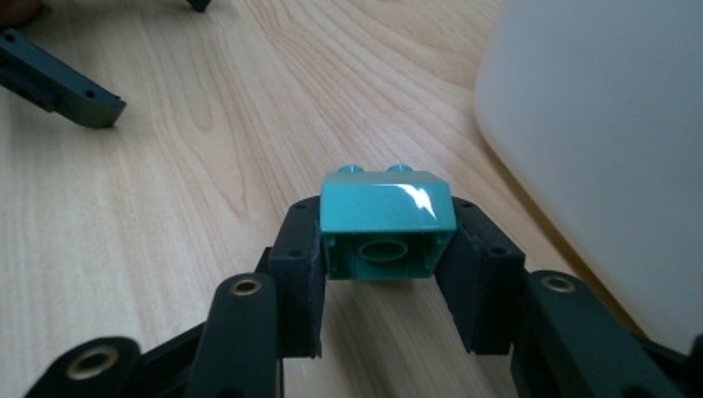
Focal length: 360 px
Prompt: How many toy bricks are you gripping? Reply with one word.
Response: One

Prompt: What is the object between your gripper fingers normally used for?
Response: It is normally used for building things by snapping it together with other pieces.

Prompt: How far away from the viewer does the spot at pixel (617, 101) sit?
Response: 8.6cm

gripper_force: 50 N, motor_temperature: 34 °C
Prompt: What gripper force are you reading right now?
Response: 50 N

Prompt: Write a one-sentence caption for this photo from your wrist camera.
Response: A black robotic gripper holds a shiny teal toy brick above a light wood-grain surface.

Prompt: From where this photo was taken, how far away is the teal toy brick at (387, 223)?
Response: 8.1cm

